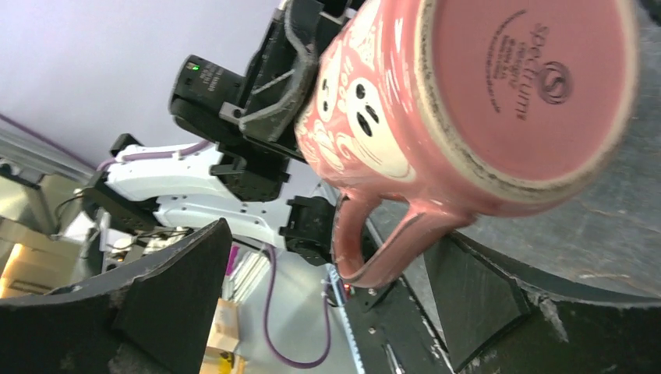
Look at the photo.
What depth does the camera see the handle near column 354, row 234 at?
15.8 cm
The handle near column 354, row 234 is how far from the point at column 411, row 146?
7.9 cm
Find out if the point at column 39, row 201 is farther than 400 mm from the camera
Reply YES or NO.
YES
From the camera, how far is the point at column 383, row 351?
43.2 cm
